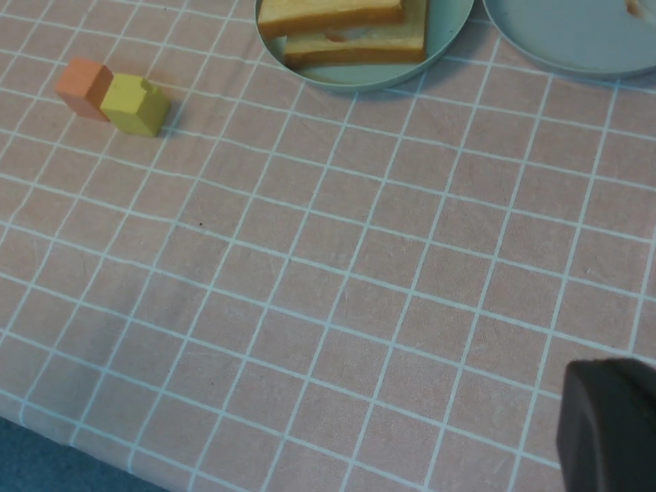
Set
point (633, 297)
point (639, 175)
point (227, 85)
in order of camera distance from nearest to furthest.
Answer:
point (633, 297)
point (639, 175)
point (227, 85)

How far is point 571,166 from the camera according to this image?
1.453 feet

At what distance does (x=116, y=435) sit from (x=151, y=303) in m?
0.097

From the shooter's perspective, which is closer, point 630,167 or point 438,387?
point 438,387

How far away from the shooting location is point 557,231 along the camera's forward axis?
425mm

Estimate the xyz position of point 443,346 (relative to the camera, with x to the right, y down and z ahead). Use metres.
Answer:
(0.078, 0.068, 0.411)

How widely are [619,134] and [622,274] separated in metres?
0.109

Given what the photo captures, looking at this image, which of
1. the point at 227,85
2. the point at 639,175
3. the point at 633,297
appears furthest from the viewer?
the point at 227,85

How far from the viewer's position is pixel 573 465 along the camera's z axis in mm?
87

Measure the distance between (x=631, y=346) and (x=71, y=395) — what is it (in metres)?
0.387

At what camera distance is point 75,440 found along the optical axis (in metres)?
0.444

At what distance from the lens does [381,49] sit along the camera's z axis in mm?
498

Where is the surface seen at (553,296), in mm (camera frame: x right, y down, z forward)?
(151, 34, 408)

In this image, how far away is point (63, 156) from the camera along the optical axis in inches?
21.64

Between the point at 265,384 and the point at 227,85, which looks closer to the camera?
the point at 265,384

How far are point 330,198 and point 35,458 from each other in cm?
109.4

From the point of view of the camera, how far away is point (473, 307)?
41.7 centimetres

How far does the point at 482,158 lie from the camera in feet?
1.513

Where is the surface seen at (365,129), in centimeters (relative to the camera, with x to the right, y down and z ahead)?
(3.0, -9.3, 49.4)

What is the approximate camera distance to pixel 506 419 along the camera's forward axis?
38.4 centimetres

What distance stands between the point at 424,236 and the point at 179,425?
21.6 centimetres

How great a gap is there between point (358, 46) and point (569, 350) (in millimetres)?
286

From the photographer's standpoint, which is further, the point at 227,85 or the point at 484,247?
the point at 227,85
